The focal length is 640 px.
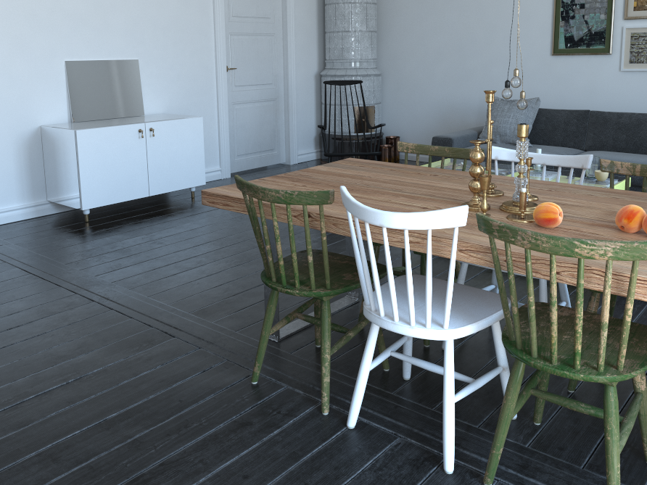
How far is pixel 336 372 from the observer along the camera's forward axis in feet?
8.72

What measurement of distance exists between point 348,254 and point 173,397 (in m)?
1.21

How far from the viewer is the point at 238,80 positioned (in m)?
6.57

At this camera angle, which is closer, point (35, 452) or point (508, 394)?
point (508, 394)

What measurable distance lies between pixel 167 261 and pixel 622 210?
281 centimetres

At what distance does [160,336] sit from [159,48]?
357 centimetres

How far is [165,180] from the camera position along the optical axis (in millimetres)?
5377

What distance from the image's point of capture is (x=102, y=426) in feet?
7.62

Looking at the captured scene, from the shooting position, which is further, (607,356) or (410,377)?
(410,377)

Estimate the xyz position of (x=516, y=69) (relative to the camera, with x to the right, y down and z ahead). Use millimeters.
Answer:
(1329, -1185, 4302)

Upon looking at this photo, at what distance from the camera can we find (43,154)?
507cm

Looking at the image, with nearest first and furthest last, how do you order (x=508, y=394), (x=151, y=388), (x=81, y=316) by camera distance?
1. (x=508, y=394)
2. (x=151, y=388)
3. (x=81, y=316)

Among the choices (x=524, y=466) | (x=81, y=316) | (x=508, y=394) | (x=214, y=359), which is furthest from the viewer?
(x=81, y=316)

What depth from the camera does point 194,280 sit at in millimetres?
3702

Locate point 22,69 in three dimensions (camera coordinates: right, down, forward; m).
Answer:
(-2.33, -1.33, 4.81)

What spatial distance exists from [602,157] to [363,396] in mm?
3808

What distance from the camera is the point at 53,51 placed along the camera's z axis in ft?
16.3

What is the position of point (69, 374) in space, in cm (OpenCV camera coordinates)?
(-103, 53, 267)

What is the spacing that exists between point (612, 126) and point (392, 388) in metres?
4.15

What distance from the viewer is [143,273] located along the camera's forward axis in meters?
3.82

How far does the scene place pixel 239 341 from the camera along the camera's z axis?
9.61ft

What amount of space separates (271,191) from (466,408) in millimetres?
1053
